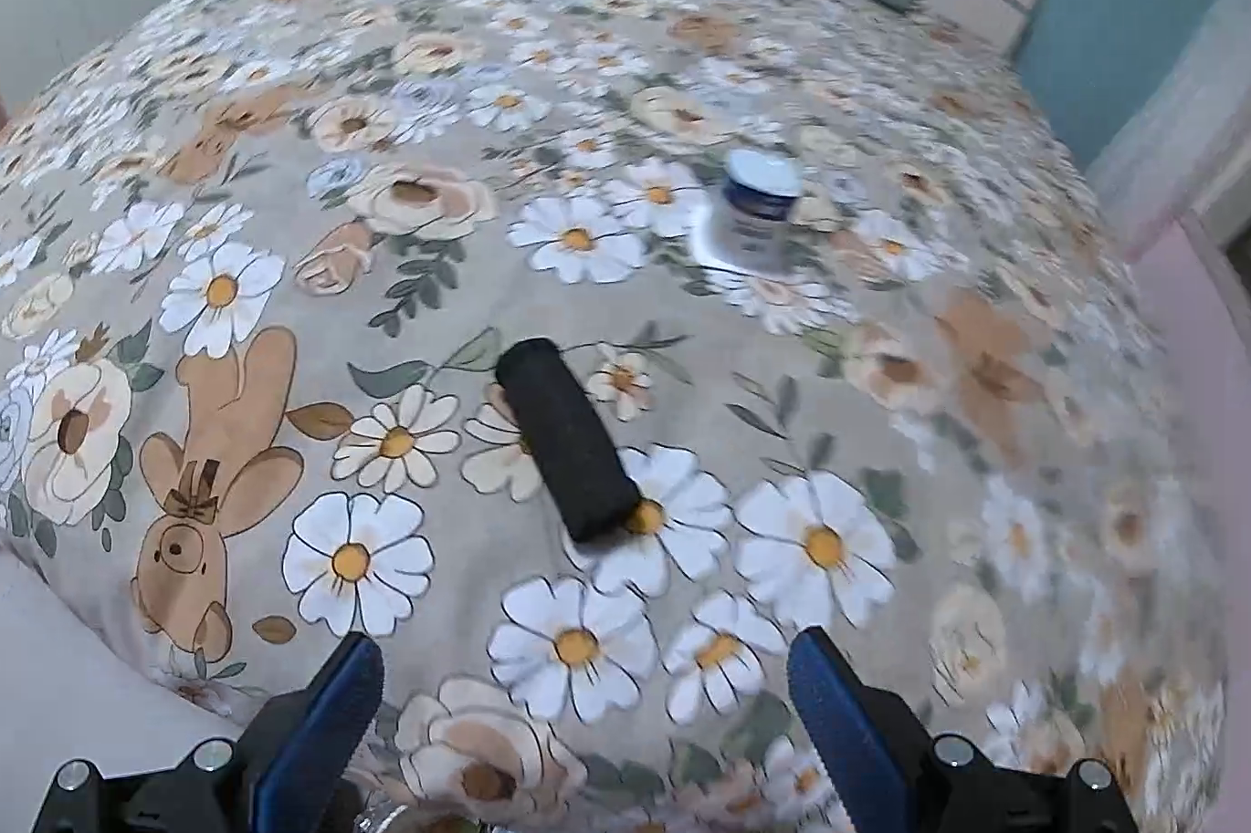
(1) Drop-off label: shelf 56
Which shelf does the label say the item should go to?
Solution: Shelf 56
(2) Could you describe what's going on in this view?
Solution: A two-fingered gripper with blue pads is open above a fabric surface printed with daisies, other flowers and brown bears. A black cylinder lies near the middle, and a small white jar-like container with a dark blue band stands farther back. The edges of the view are blurry, with pale pink and teal areas on the right.
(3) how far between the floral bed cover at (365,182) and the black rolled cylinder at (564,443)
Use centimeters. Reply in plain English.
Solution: Roughly 23 cm in a straight line.
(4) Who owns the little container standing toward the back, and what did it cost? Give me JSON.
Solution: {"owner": null, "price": null, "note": "The photo can't show who owns it or what it cost."}
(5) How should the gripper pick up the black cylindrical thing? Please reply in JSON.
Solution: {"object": "black cylinder", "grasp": "close the fingers on its two long sides, near the middle", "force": "gentle, in case it is soft", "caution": "avoid pinching the fabric underneath"}
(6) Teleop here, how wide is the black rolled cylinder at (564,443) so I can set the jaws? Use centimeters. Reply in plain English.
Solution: I'd estimate 3 cm.
